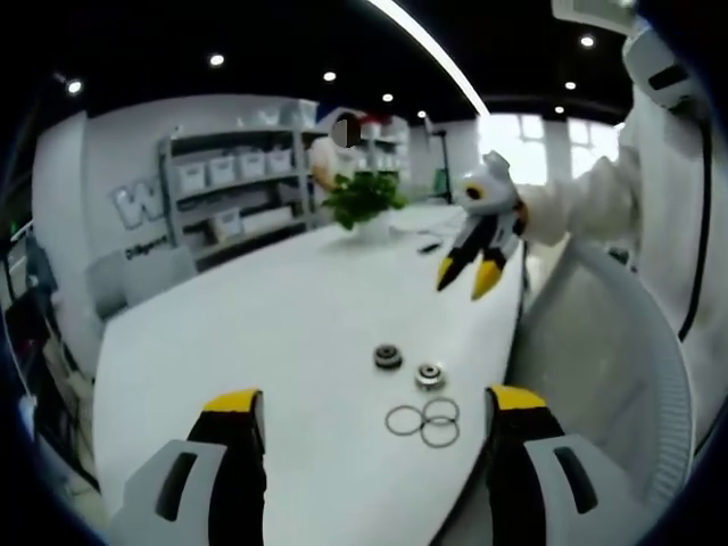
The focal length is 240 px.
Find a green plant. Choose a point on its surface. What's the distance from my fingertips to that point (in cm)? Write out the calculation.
Where the fingertips would meet: at (376, 391), depth ≈ 11.6 cm
Green plant: at (357, 199), depth ≈ 91.6 cm
Ahead = object depth − fingertip depth = 91.6 − 11.6 = 80.0 cm
Right of the fingertips ≈ -5.0 cm
Down from the fingertips ≈ -36.8 cm
Distance = √(ahead² + right² + down²) = √(80.0² + (-5.0)² + (-36.8)²) = 88.2 cm
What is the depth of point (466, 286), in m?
0.55
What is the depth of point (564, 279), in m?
0.29
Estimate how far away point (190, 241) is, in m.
2.07
